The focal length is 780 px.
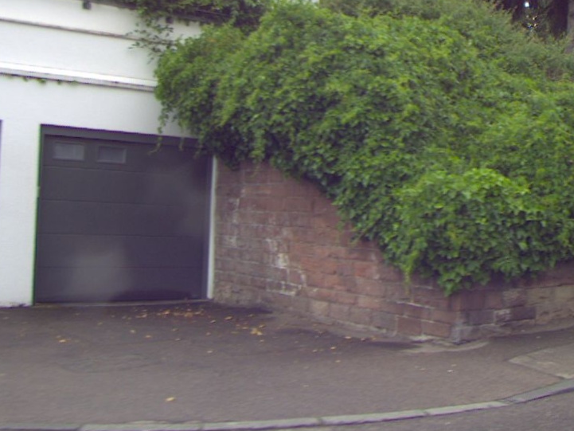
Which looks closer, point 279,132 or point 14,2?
point 279,132

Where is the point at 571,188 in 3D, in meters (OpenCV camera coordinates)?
(2.83, -0.26, 7.69)

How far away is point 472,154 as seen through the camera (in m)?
8.17

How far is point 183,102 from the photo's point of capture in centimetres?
1048

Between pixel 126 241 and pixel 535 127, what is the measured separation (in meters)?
6.24

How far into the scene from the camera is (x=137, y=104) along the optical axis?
37.6 ft

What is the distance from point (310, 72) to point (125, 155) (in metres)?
3.92

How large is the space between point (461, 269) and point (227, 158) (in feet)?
16.2

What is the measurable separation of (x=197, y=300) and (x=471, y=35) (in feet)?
17.3

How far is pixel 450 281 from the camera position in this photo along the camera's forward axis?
740cm

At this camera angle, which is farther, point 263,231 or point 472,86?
point 263,231

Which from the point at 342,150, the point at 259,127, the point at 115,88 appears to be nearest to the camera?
the point at 342,150

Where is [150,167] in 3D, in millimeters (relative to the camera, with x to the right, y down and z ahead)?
(-2022, -695, 11761)

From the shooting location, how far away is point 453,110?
28.4 ft

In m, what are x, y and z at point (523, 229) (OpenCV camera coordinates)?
(2.30, 0.13, 7.56)

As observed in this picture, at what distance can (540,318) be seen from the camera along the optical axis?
8.02 meters

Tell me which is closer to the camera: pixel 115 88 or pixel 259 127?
pixel 259 127

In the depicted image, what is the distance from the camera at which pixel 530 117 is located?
8.02m

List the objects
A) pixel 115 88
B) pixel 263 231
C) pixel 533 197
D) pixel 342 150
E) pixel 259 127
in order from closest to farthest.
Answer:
pixel 533 197
pixel 342 150
pixel 259 127
pixel 263 231
pixel 115 88

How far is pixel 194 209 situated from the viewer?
40.1 feet

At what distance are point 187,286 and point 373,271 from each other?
14.3 ft

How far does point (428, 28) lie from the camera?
31.2ft

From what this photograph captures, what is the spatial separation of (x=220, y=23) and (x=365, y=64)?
9.68ft
